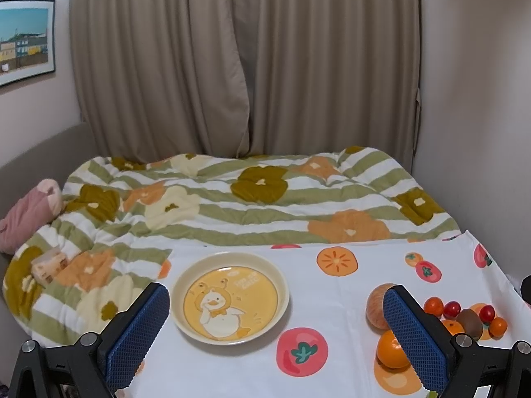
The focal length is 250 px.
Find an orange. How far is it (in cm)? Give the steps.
Location: (335, 261)
Endpoints: (316, 261), (357, 261)
Apparent size = 357 − 316 = 41 px
True size ≈ 8.3 cm
Distance from the camera = focal length × true size / apparent size = 250 × 8.3 / 41 = 50.6 cm
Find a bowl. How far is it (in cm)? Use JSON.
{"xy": [229, 298], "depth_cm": 41.1}
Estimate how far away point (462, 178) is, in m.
0.986
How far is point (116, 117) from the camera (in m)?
1.304
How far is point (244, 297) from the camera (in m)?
0.413
